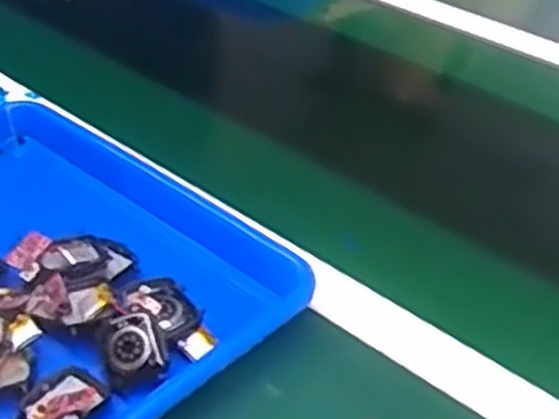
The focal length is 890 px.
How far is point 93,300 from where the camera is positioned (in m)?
0.545

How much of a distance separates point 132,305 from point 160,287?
0.026 metres

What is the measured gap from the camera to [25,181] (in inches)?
27.36

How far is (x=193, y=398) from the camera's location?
0.485m

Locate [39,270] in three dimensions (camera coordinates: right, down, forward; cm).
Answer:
(-15.1, 3.9, 55.8)

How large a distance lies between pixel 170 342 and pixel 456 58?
110.4cm

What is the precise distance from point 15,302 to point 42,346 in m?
0.034

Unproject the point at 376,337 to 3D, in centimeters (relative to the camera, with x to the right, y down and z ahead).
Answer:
(6.1, 8.1, 56.1)

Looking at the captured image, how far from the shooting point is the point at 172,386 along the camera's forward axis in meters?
0.481

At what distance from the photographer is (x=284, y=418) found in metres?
0.491

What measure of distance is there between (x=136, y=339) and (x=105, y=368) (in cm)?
3.2

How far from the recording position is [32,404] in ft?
1.605

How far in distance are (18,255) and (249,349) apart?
0.534 feet

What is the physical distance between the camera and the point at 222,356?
0.504m

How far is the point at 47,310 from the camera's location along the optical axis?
539mm

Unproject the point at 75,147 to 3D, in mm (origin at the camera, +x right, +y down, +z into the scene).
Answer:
(-164, -50, 710)

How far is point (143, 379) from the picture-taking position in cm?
50.1

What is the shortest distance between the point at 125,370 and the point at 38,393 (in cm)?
4.9
